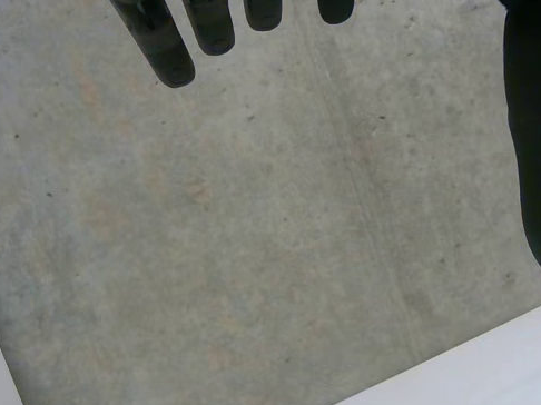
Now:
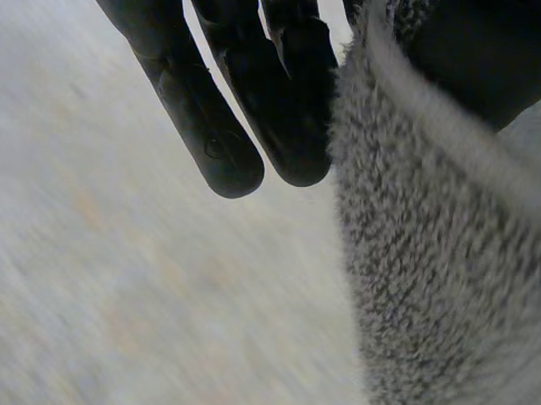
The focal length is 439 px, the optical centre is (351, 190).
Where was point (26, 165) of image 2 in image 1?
[24, 15]
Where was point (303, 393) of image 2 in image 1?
[234, 291]
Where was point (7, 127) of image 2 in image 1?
out of view
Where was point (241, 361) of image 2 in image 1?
[188, 250]
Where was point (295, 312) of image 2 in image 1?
[246, 223]
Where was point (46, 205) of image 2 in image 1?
[37, 61]
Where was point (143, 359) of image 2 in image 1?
[101, 226]
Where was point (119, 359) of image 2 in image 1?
[80, 220]
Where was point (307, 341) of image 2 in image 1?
[250, 250]
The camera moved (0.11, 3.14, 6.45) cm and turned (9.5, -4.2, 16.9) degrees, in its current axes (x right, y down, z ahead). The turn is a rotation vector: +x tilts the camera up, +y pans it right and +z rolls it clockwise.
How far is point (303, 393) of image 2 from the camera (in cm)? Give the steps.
Same point in image 1: (234, 291)
Lens distortion: small
With the camera's turn undone = (234, 291) rotated by (-9.5, 4.2, -16.9) degrees = (308, 395)
Disparity in x = 308 − 303 = 5 px, too small to triangulate
Depth ≈ 59.5 cm
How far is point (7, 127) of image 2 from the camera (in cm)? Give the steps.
Same point in image 1: out of view, so can't triangulate
Depth ≈ 61.7 cm
